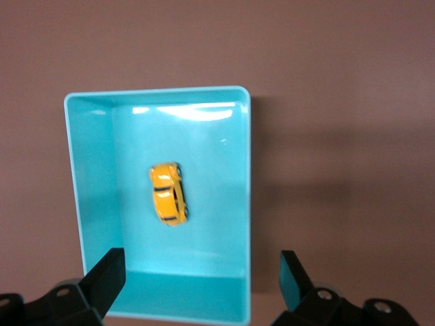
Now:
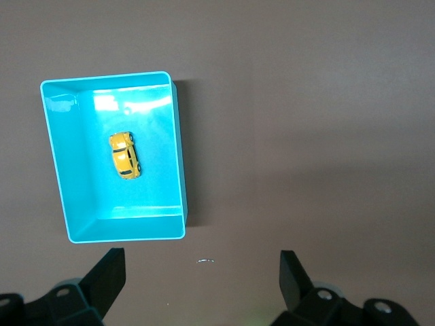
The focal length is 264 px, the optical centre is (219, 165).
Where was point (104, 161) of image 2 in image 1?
[140, 199]
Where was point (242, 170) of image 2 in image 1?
[330, 224]
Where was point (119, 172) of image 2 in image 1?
[160, 217]
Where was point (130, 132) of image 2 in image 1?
[177, 164]
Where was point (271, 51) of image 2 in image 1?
[389, 60]
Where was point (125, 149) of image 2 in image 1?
[170, 188]
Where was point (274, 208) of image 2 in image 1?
[372, 281]
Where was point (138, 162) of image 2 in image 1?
[185, 204]
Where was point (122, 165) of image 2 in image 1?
[163, 207]
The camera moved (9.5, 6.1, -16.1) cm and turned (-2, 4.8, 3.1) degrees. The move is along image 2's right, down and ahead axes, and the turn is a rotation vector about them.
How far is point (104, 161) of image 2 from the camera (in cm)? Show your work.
Same point in image 1: (140, 199)
Lens distortion: small
Corrected for the turn = (140, 199) rotated by (2, -4.8, -3.1) degrees = (117, 195)
Shift in y = 195 − 161 = 34 px
Pixels from centre = 195 − 165 = 30 px
Depth = (focal length × move down − pixels from centre × move ahead) / shift = (264 × 6.1 − 30 × (-16.1)) / 34 = (1610.4 − (-483)) / 34 = 2093.4 / 34 = 61.6 cm
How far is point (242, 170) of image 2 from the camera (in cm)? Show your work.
Same point in image 1: (330, 224)
Lens distortion: small
Corrected for the turn = (330, 224) rotated by (2, -4.8, -3.1) degrees = (307, 207)
Shift in x = 307 − 242 = 65 px
Pixels from centre = 307 − 219 = 88 px
Depth = (focal length × move right − pixels from centre × move ahead) / shift = (264 × 9.5 − 88 × (-16.1)) / 65 = (2508 − (-1416.8)) / 65 = 3924.8 / 65 = 60.4 cm
